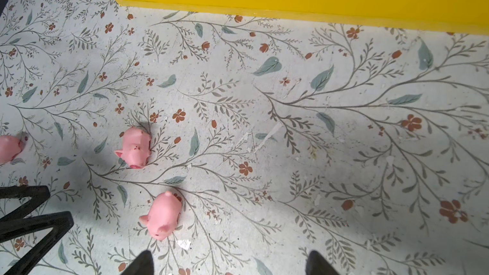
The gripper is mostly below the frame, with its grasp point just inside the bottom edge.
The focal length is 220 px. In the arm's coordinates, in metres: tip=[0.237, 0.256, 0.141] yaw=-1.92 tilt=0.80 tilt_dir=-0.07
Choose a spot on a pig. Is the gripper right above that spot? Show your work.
Pig: at (163, 216)
Going straight down, the gripper lands at: (263, 231)
Gap right in the picture ≈ -0.098 m
Gap up in the picture ≈ 0.014 m
Picture right, in the arm's axes = (cos(yaw), sin(yaw)) = (cos(-1.92), sin(-1.92)) = (-0.342, -0.940)
Picture up, in the arm's axes = (-sin(yaw), cos(yaw)) = (0.940, -0.342)
Move = gap right * picture right + gap up * picture up = -0.098 * (-0.342, -0.940) + 0.014 * (0.940, -0.342) = (0.047, 0.087) m
Target = tip + move = (0.237, 0.256) + (0.047, 0.087) = (0.284, 0.343) m
Distance to move = sqrt(0.047^2 + 0.087^2) = 0.099 m
Lined up (within 0.02 m)? 0.099 >= 0.02, so no
